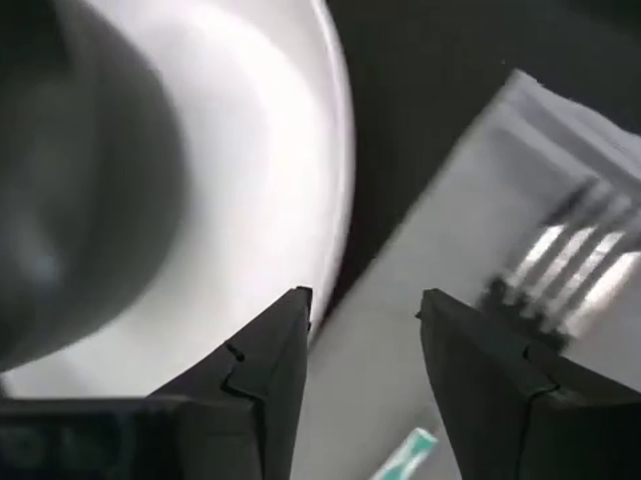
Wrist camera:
In the left-right direction, the fork at pixel [564, 275] is displaced from the claw by 60 mm to the right.
The fork at pixel [564, 275] lies ahead of the gripper tips, along the gripper axis, by 24 mm.
